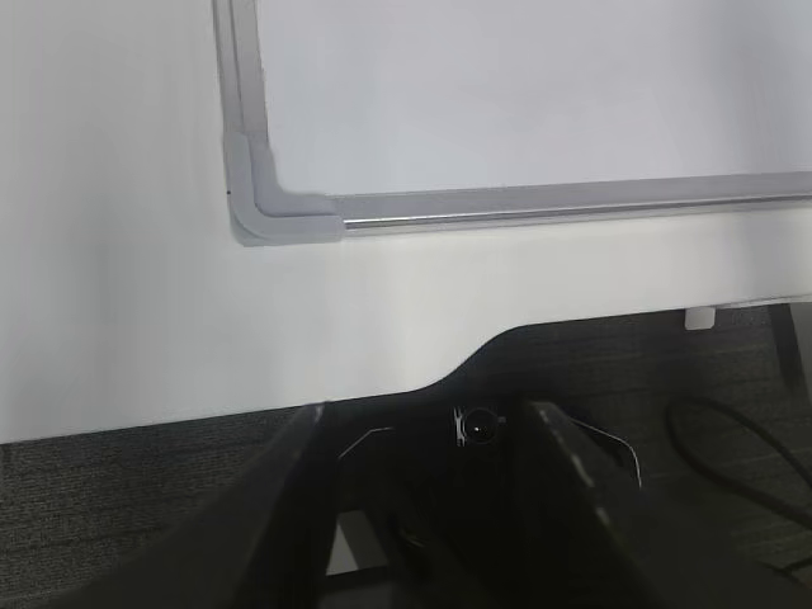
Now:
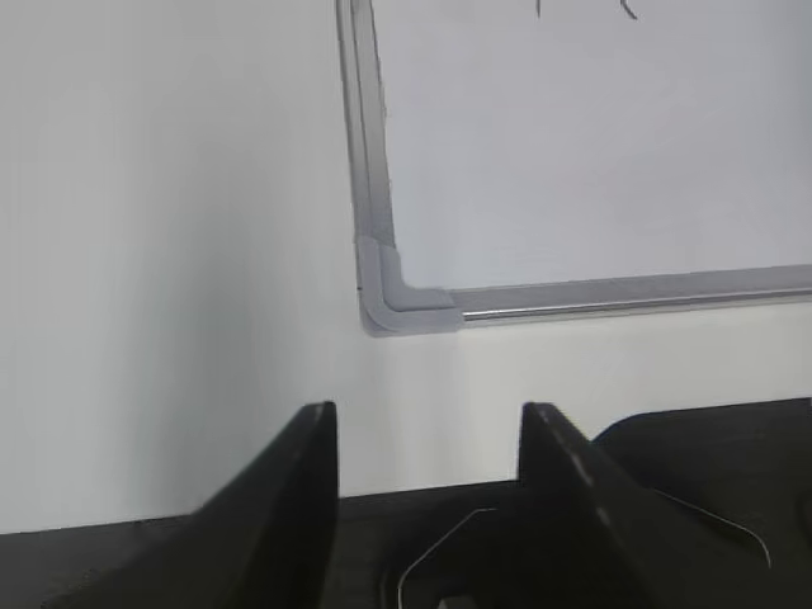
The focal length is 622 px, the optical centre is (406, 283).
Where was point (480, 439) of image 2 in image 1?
[363, 355]
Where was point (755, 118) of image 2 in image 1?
[655, 21]
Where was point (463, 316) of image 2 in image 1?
[345, 224]
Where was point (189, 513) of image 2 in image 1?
[30, 442]
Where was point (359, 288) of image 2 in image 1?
[228, 192]
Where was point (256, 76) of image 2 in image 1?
out of view
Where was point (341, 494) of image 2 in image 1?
[210, 416]
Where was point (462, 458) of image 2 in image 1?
[343, 375]
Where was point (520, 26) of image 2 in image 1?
out of view
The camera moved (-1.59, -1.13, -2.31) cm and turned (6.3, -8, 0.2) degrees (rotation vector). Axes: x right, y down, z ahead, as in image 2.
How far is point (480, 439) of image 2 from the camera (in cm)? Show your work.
Same point in image 1: (363, 355)
Lens distortion: small
Without the rotation = (363, 355) rotated by (-6.3, 8, -0.2) degrees = (450, 426)
Parallax in x = 450 - 480 = -30 px
Pixels from centre = 450 - 406 = 44 px
Depth = (focal length × move right - pixels from centre × move ahead) / parallax = (622 × (-1.59) - 44 × (-2.31)) / (-30) = (-988.98 - (-101.64)) / (-30) = -887.34 / (-30) = 29.6 cm
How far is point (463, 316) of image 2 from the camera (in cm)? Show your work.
Same point in image 1: (345, 224)
Lens distortion: small
Without the rotation = (345, 224) rotated by (-6.3, 8, -0.2) degrees = (432, 293)
Parallax in x = 432 - 463 = -31 px
Pixels from centre = 432 - 406 = 26 px
Depth = (focal length × move right - pixels from centre × move ahead) / parallax = (622 × (-1.59) - 26 × (-2.31)) / (-31) = (-988.98 - (-60.06)) / (-31) = -928.92 / (-31) = 30.0 cm
